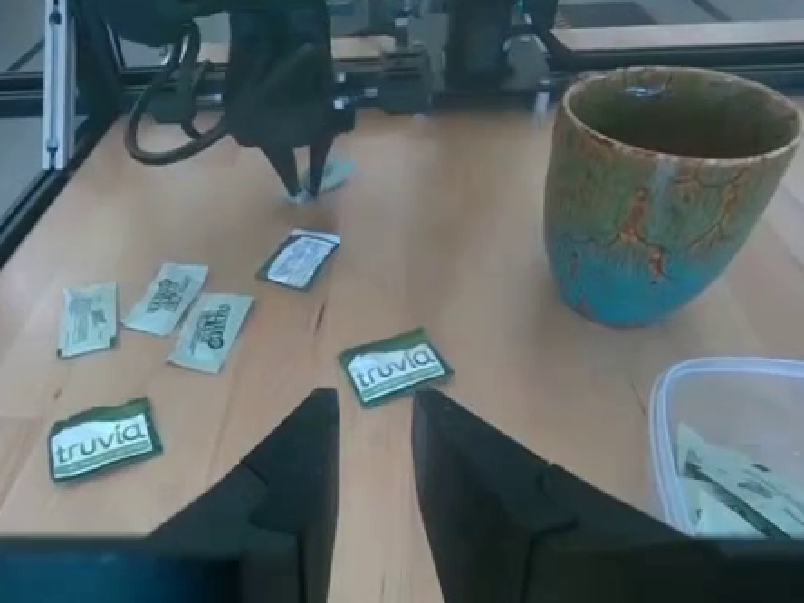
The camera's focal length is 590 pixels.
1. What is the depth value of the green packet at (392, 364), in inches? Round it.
Close to 12 inches.
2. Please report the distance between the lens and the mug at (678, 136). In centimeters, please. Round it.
Roughly 30 centimeters.
